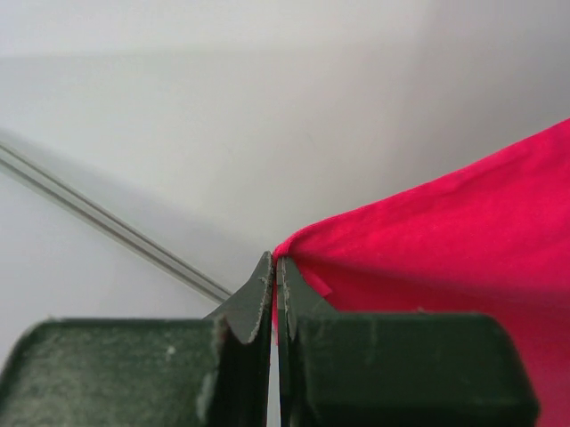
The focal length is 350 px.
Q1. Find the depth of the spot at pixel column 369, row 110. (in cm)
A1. 64.6

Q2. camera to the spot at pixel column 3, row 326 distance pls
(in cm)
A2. 67.8

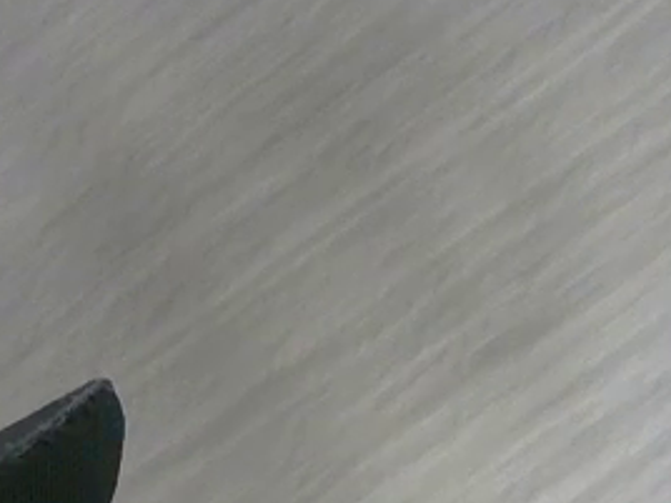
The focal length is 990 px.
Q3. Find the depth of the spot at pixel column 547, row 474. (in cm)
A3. 31.1

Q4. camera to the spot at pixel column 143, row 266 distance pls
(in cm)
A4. 32.6

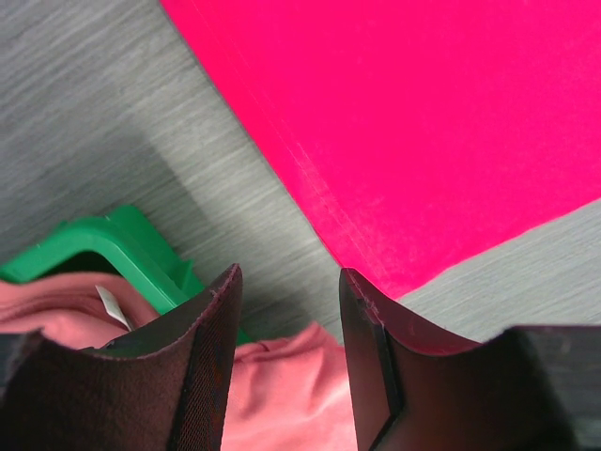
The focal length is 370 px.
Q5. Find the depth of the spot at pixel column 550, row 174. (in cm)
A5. 24.0

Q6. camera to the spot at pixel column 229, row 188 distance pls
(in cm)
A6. 22.5

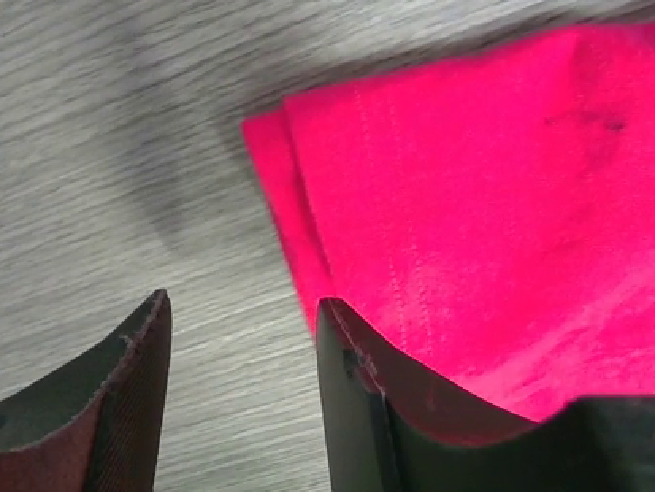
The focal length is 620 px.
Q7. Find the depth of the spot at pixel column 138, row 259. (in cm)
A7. 15.9

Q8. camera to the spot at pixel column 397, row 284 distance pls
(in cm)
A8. 15.9

